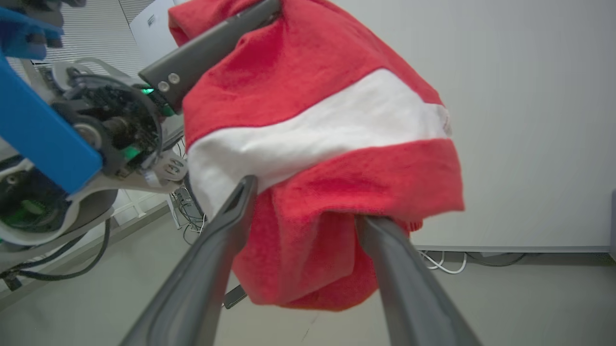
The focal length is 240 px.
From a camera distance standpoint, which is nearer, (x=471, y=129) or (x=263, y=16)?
(x=263, y=16)

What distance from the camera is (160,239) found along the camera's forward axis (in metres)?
1.84

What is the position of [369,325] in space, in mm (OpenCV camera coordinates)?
(180, 432, 652)

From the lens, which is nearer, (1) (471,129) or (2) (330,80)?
(2) (330,80)

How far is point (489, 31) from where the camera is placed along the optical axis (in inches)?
19.12

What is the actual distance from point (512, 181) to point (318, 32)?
0.71 meters

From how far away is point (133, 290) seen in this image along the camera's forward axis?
1249 millimetres

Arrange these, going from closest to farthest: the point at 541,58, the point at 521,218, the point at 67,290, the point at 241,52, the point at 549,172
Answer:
the point at 241,52 → the point at 541,58 → the point at 549,172 → the point at 521,218 → the point at 67,290

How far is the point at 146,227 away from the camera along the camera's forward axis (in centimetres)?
224.3

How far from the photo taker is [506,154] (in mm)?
559

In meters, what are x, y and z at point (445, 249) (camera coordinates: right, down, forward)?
(0.438, 0.243, 0.730)

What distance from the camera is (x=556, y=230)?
567mm

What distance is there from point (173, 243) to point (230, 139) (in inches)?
75.64

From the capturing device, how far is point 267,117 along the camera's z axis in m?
0.09

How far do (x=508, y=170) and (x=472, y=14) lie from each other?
0.38 metres

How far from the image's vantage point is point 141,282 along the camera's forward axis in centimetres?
131.9

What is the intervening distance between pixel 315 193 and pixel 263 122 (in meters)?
0.04

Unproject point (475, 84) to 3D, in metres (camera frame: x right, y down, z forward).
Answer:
(0.394, -0.203, 0.535)

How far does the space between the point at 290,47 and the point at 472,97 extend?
611mm

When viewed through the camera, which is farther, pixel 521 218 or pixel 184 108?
pixel 521 218

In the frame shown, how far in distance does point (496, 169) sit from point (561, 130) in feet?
0.49

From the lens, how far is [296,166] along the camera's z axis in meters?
0.09

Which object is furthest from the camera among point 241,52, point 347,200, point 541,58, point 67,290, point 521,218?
point 67,290
